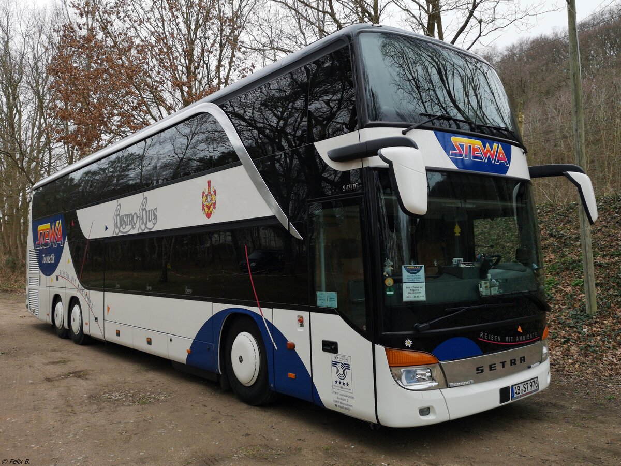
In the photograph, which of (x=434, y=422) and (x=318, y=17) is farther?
(x=318, y=17)

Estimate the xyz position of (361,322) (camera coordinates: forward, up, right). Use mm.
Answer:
(4902, -832, 480)

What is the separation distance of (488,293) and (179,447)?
3.41 m

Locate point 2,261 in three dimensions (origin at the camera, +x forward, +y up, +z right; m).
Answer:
(31.50, -1.72, -18.42)

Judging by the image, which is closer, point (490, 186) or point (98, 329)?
point (490, 186)

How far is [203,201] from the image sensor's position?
750 cm

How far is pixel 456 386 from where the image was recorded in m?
4.83

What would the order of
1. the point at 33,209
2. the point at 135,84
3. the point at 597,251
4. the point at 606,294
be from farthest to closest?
the point at 135,84 > the point at 33,209 > the point at 597,251 > the point at 606,294

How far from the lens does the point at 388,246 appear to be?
15.5 feet

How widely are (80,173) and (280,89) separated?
24.7 ft

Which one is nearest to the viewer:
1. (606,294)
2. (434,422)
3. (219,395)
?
(434,422)

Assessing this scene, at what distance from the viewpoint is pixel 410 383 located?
468 centimetres

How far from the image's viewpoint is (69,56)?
60.5 feet

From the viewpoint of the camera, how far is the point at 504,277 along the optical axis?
5285 mm

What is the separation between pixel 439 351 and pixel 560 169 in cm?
290

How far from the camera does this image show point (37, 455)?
509 centimetres

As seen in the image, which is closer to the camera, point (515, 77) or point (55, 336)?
point (55, 336)

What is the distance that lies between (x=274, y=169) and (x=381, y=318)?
233cm

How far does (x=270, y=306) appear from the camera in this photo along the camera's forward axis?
20.3ft

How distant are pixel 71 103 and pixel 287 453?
694 inches

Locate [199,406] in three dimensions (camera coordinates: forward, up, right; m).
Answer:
(6.77, -2.23, -1.43)

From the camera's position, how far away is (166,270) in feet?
27.6

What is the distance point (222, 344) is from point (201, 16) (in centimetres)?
1511
